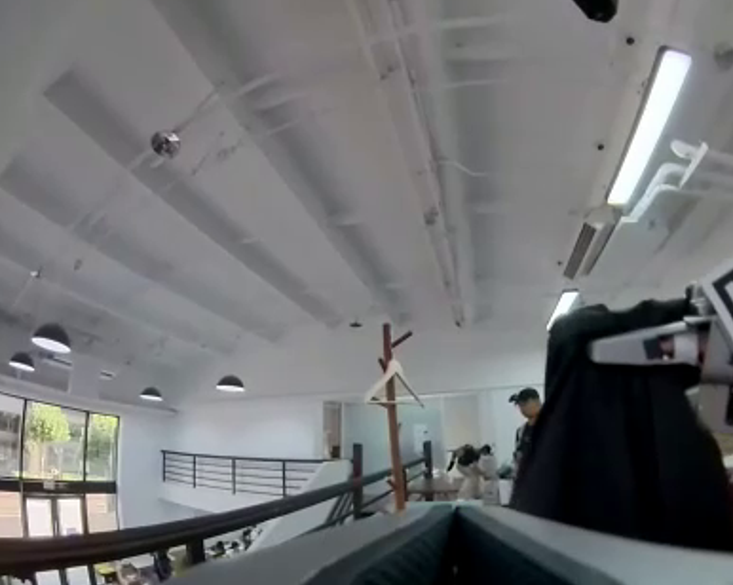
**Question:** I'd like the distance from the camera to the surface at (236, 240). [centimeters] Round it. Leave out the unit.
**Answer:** 380

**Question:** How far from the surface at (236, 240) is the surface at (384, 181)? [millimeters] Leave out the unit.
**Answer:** 2098

